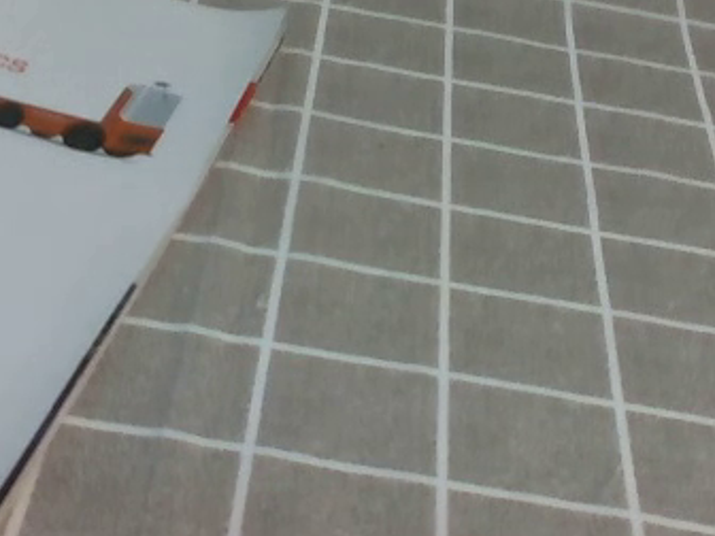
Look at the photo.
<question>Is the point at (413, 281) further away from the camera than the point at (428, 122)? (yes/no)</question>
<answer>no</answer>
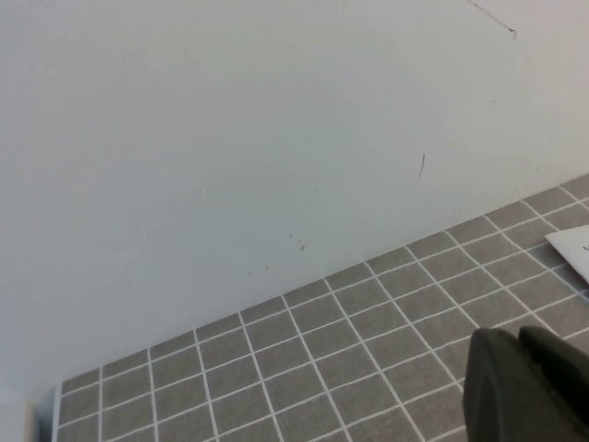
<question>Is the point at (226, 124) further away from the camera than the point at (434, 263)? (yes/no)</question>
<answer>no</answer>
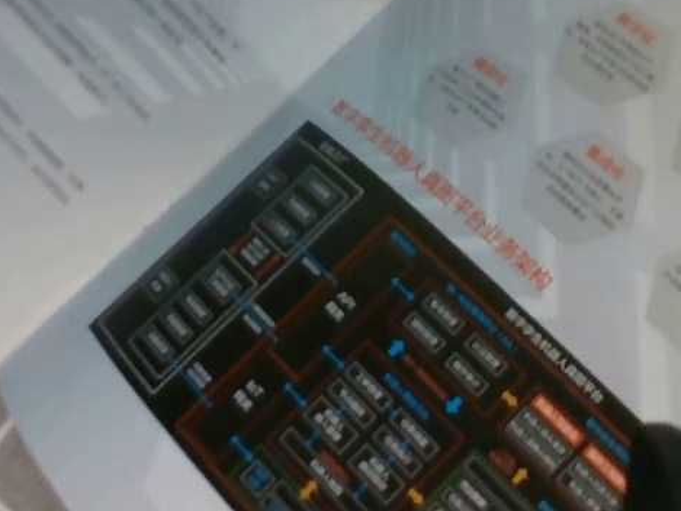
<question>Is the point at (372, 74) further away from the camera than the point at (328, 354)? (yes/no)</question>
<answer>yes</answer>
